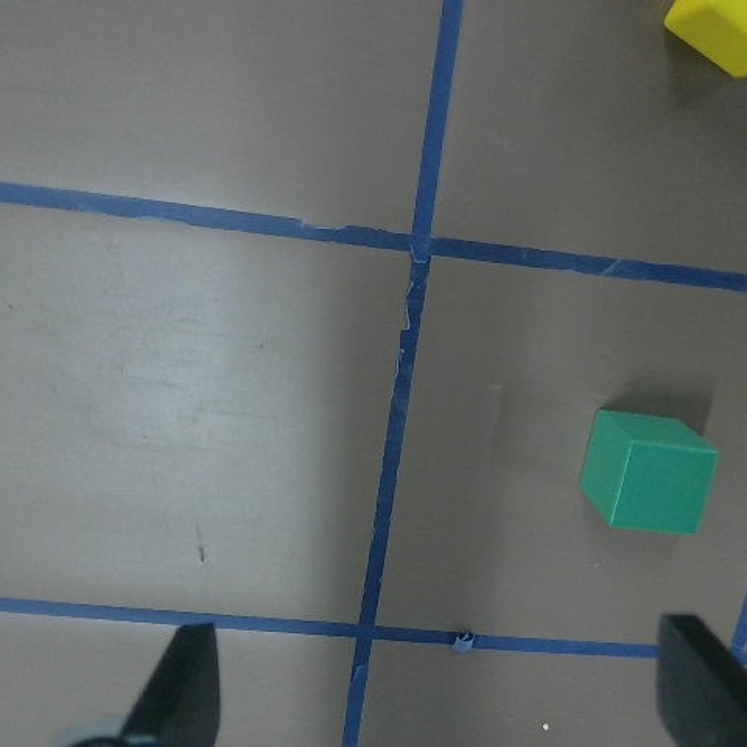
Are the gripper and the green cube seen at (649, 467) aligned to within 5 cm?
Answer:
No
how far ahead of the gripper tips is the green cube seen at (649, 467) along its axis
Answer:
About 0.210 m
